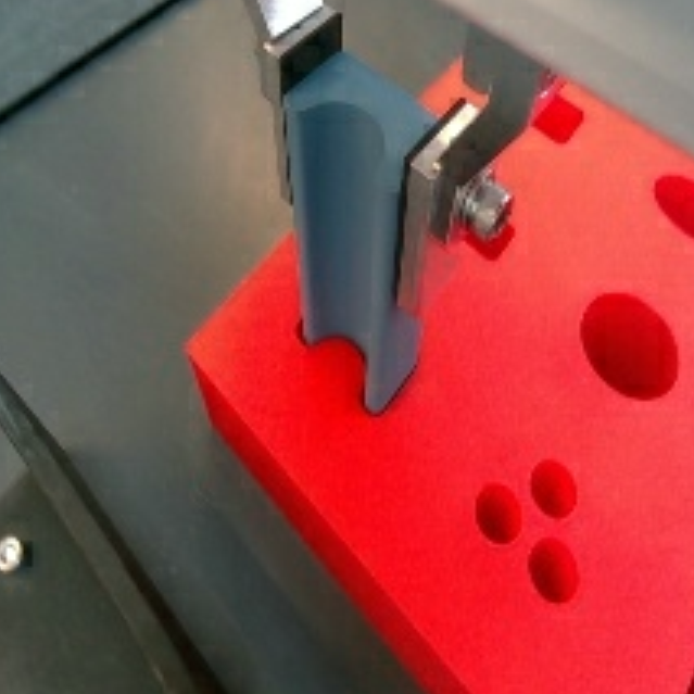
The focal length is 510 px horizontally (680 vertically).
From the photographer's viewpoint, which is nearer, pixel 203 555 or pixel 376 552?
pixel 376 552

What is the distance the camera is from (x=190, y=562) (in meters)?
0.200

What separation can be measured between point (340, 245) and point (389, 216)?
0.039m

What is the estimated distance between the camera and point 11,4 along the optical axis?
0.975 ft

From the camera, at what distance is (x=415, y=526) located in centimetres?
15.8

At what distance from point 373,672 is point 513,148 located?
0.173 m

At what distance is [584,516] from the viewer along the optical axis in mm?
161

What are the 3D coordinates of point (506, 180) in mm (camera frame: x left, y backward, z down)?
(-69, -219, -54)

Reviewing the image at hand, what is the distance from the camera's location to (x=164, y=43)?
334 mm

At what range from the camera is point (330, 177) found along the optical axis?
152mm

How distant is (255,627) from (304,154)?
13.1cm

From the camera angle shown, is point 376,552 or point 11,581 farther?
point 11,581

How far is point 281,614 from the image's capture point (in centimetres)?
19.3

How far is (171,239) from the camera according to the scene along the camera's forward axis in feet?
0.872

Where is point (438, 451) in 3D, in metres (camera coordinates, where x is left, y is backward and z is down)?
(-0.030, -0.168, 0.026)

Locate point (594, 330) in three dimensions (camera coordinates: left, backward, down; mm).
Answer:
(-100, -206, -5)

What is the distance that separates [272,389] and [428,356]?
56 millimetres

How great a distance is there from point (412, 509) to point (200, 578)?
0.091 metres

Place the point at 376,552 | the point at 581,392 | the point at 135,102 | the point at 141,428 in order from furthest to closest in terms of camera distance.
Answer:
the point at 135,102
the point at 141,428
the point at 581,392
the point at 376,552

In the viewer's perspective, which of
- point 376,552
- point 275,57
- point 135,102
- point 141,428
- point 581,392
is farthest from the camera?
point 135,102

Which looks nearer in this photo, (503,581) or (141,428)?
(503,581)

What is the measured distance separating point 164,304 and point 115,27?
175 mm

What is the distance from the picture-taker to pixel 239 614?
0.633 feet
